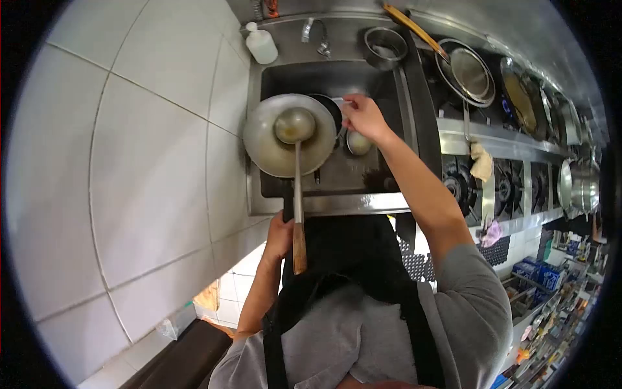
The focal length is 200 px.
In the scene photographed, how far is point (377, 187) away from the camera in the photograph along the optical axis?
102.0 centimetres

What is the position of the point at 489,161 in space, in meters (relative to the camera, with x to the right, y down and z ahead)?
(0.770, -0.130, 0.595)

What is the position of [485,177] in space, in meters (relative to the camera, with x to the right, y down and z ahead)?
(0.758, -0.064, 0.618)

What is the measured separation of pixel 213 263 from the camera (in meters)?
0.42

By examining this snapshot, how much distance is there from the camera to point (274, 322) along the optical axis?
0.32 m

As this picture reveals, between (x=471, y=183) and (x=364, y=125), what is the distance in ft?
2.13

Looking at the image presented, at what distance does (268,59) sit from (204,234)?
66.1 centimetres

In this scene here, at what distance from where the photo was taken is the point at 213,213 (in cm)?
44.7

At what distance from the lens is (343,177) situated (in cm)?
106.1

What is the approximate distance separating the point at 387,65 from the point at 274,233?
2.283 feet

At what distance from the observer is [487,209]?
2.070ft

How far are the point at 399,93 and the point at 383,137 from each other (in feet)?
1.22

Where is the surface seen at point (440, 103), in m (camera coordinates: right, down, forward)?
(0.452, -0.309, 0.538)

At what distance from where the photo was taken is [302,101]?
591 millimetres

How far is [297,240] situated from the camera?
17.04 inches

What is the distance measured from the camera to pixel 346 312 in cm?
25.5
